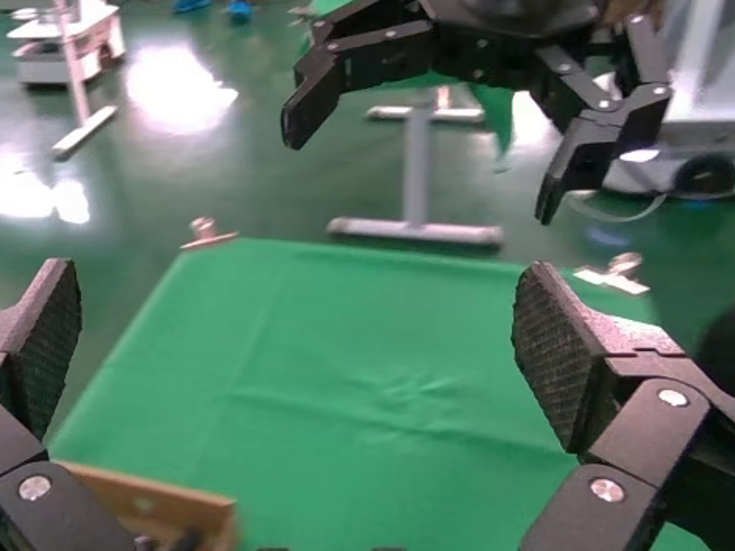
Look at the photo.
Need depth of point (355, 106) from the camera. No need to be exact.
In this image, the depth of point (355, 106) is roughly 10 ft.
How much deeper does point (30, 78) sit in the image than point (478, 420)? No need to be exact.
The depth gap between point (478, 420) and the farther point (30, 78) is 9 ft.
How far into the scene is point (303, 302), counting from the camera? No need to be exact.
Point (303, 302) lies at roughly 3 ft from the camera.
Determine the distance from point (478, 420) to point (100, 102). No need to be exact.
The Euclidean distance from point (478, 420) to point (100, 102) measures 10 ft.
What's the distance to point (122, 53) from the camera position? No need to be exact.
The depth of point (122, 53) is 13 ft.
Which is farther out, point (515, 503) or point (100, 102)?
Of point (515, 503) and point (100, 102), the one farther from the camera is point (100, 102).
